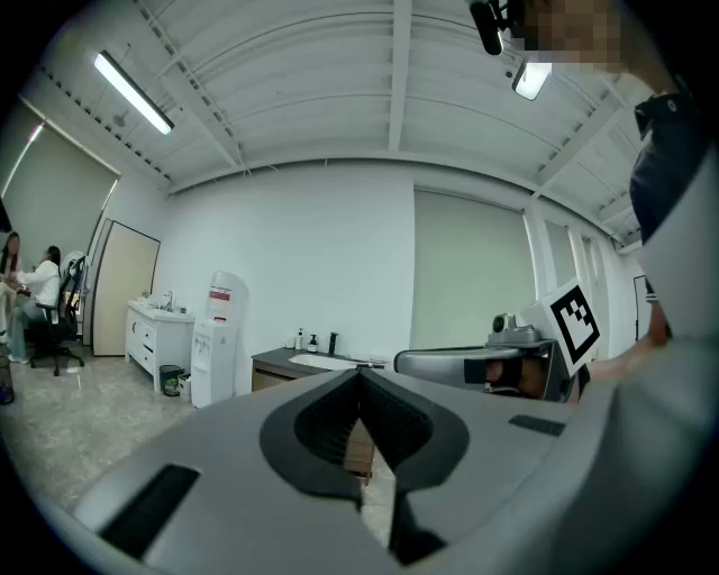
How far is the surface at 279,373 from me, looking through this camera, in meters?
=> About 0.875 meters
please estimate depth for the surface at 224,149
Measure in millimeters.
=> About 1376 millimeters
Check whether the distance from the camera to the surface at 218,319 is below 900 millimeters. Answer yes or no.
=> No
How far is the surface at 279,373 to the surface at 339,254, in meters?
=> About 1.054 meters
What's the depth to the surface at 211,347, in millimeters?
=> About 1114 millimeters
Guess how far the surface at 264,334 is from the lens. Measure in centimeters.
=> About 140.4 centimeters
